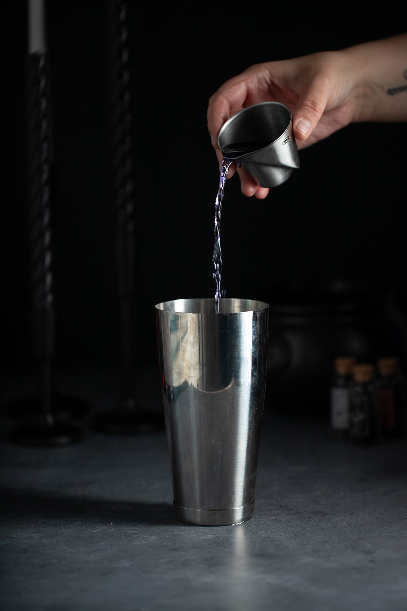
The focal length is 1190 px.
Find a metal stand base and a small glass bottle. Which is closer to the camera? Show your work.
Metal stand base: at (57, 404), depth ≈ 135.6 cm
Small glass bottle: at (363, 407), depth ≈ 118.8 cm
Depths: 118.8 < 135.6
Closer to the camera: small glass bottle
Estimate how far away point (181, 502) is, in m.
0.993
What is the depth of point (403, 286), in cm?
153.9
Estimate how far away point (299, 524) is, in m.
0.997
